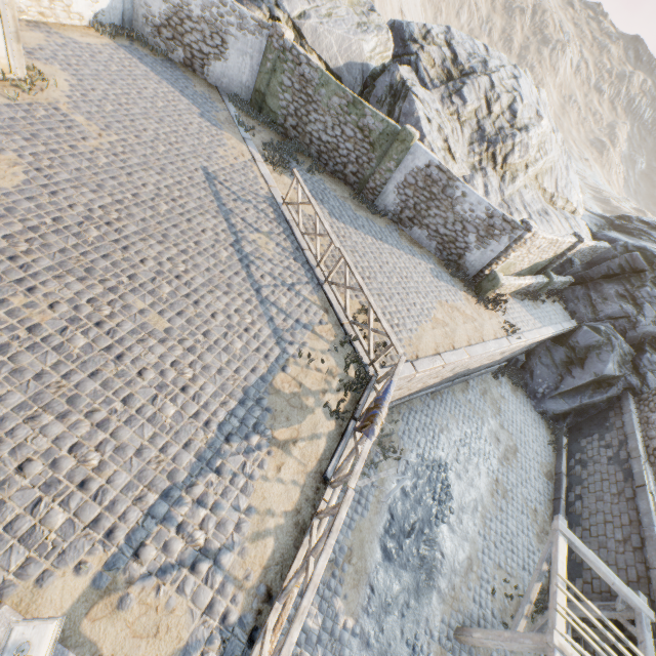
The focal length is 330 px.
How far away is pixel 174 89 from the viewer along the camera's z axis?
12539 mm

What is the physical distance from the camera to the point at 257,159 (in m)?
12.3

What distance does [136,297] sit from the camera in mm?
6824

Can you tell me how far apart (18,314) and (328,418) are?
6.01 metres

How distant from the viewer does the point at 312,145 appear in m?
14.4

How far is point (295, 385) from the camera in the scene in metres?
7.39

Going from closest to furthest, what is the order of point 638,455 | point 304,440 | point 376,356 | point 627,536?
point 304,440, point 376,356, point 627,536, point 638,455

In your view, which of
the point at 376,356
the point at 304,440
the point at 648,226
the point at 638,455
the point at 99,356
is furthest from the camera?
the point at 648,226

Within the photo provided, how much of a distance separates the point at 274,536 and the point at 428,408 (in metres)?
9.74

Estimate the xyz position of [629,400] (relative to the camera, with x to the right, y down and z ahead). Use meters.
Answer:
(14.42, 3.45, 15.66)

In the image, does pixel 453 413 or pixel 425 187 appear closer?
pixel 425 187

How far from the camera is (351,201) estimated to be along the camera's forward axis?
552 inches

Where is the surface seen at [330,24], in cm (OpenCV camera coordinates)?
(11, -1299, 1402)

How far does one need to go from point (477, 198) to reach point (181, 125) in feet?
36.7

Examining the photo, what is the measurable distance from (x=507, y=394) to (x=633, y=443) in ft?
16.4

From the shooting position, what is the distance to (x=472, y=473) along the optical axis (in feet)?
42.0

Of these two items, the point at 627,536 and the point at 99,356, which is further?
the point at 627,536

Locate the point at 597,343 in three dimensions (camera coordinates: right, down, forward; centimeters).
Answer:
(1365, 81, 1664)

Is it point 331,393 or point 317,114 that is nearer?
point 331,393

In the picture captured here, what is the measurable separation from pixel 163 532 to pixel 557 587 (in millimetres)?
9083

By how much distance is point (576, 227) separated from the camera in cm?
2094

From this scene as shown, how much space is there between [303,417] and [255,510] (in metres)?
2.01

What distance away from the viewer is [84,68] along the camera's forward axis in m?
10.6
